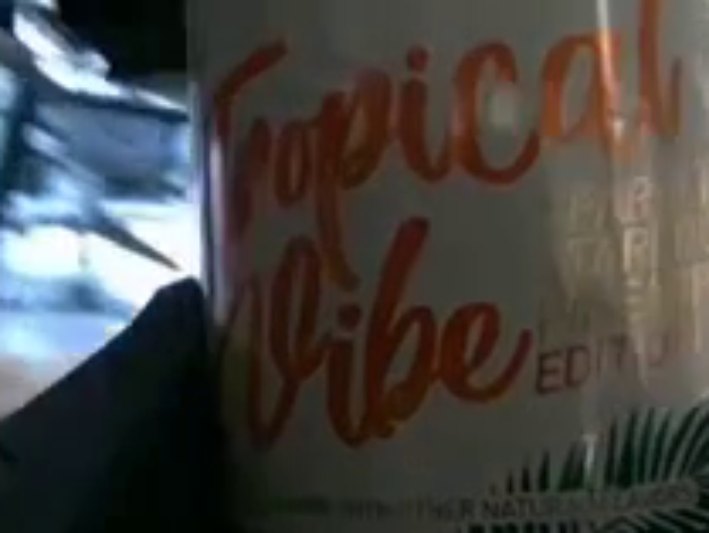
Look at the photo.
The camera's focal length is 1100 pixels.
How far off is the spot at x=537, y=449 from whoever took this picture?
a) 1.2 cm b) 7.7 cm c) 4.1 cm d) 2.2 cm
b)
what is distance of the spot at x=388, y=134 to the camera
a) 7.8 cm b) 12.5 cm
a)
Distance, the spot at x=313, y=212 to the spot at x=537, y=449?
a) 20.4 cm b) 2.3 cm c) 4.8 cm d) 9.8 cm
b)
